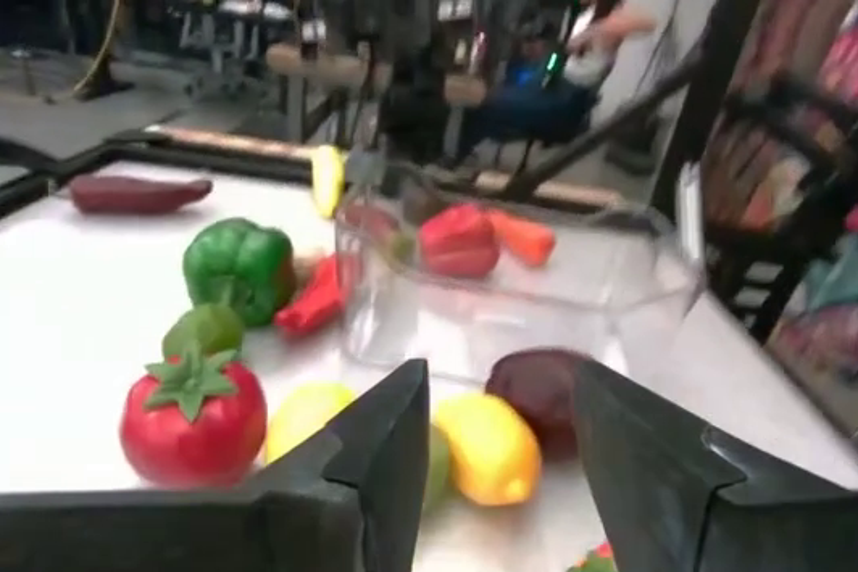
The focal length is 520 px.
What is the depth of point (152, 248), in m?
0.479
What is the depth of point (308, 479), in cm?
6.0
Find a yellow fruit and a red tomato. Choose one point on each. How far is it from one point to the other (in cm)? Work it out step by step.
Yellow fruit: at (492, 443), depth ~ 27.2 cm
Red tomato: at (184, 453), depth ~ 24.2 cm
Gap across the image ~ 14.6 cm
Depth gap = 27.2 - 24.2 = 3.0 cm
Total distance = sqrt(gap across the image**2 + depth gap**2) = sqrt(14.6**2 + 3.0**2) = 14.9 cm
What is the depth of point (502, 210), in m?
0.615
